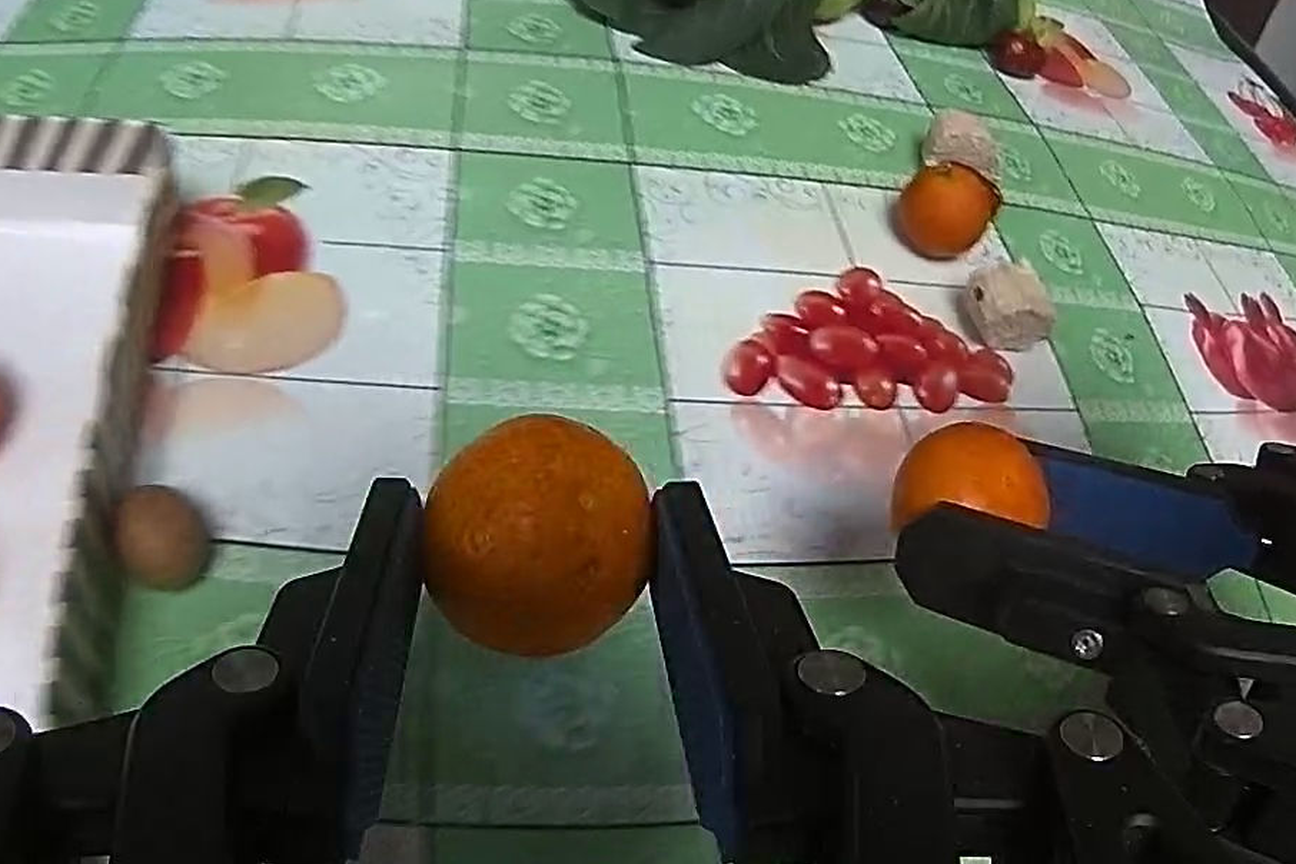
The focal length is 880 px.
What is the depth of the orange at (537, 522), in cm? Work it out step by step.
Actual span ≈ 3.3 cm
Opposite edges: (537, 415), (537, 657)
Apparent span = 657 − 415 = 242 px
Distance = focal length × actual span / apparent span = 880 × 3.3 / 242 = 12.0 cm
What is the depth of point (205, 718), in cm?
7.0
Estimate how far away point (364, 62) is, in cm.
31.5
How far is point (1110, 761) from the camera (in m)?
0.060
